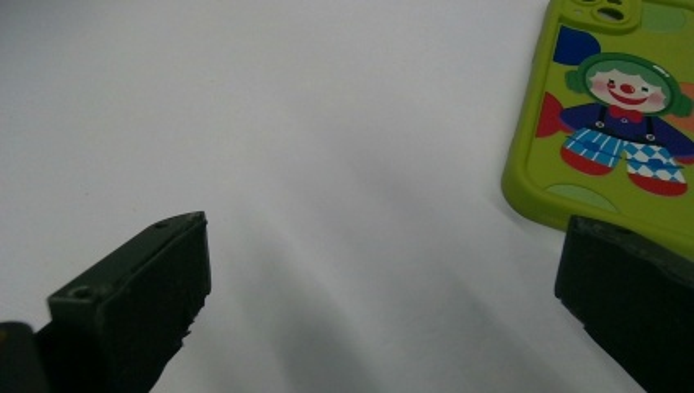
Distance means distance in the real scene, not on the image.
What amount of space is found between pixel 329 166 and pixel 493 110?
0.08 metres

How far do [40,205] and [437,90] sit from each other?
0.18m

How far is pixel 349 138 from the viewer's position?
0.16 m

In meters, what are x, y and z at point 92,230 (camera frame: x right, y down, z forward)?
(-0.103, 0.014, 0.143)

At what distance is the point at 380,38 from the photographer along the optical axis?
0.639 feet

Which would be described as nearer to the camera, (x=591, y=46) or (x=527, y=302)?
(x=527, y=302)

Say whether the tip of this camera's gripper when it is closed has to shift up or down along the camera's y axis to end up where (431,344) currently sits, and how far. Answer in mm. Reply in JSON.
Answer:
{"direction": "down", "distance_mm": 41}

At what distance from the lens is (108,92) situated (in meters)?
0.18

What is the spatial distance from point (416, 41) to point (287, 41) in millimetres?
71

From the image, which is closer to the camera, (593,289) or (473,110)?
(593,289)

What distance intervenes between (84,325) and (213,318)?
7.4 cm

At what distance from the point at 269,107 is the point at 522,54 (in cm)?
13.2

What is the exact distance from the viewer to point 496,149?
15.2 centimetres

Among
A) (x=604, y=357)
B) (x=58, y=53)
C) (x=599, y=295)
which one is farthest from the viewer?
(x=58, y=53)

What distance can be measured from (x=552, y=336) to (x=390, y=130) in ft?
0.33

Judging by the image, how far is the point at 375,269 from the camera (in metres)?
0.13

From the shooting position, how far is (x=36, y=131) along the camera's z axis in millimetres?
174

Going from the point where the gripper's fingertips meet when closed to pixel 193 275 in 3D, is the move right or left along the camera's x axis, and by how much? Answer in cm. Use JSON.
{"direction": "left", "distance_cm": 4.1}

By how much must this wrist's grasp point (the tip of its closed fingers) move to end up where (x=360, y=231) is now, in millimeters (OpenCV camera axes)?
(-3, 7, 23)

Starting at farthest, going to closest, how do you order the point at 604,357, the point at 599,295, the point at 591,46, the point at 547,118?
1. the point at 591,46
2. the point at 547,118
3. the point at 604,357
4. the point at 599,295

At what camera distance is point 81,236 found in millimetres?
142

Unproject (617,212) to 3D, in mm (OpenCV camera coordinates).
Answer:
(94, 6, 123)

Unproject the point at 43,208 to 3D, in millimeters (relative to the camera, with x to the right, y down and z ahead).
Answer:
(-129, 5, 150)

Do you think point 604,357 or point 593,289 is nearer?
point 593,289

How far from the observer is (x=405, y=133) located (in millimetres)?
159

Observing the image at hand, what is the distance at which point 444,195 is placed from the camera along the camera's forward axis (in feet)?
0.46

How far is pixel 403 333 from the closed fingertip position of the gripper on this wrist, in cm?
4.0
